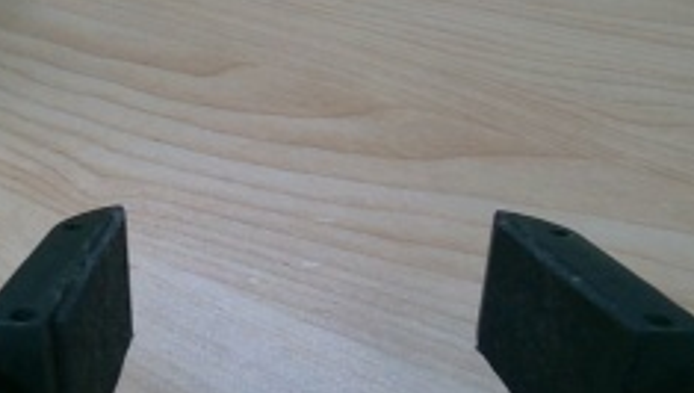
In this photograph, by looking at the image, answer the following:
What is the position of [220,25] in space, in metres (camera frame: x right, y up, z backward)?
(-0.048, 0.064, -0.240)

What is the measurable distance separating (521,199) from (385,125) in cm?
4.7

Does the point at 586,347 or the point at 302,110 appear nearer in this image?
the point at 586,347

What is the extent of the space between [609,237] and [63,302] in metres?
0.148

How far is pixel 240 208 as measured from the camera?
0.179 metres

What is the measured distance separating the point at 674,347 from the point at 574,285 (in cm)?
1.3

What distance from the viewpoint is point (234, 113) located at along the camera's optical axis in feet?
0.676

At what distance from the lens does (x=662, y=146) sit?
0.204 meters

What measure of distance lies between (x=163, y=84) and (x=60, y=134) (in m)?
0.039

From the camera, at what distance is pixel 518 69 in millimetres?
227

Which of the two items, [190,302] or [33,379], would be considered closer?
[33,379]

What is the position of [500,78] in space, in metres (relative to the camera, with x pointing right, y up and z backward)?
(0.049, 0.039, -0.223)

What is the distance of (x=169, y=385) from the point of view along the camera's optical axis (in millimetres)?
141

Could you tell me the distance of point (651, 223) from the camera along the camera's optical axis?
0.183 m

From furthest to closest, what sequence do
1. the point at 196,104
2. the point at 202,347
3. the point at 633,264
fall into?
1. the point at 196,104
2. the point at 633,264
3. the point at 202,347

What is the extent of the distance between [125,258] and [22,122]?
0.414 feet

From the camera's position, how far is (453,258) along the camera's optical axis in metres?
0.171

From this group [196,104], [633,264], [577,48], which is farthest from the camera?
[577,48]

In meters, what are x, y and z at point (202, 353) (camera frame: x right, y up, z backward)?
(-0.034, -0.037, -0.147)

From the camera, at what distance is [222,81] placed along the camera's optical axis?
0.218 metres

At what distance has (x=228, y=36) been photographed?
0.236 meters

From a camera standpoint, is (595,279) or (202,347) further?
(202,347)

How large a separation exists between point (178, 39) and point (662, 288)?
0.566 ft
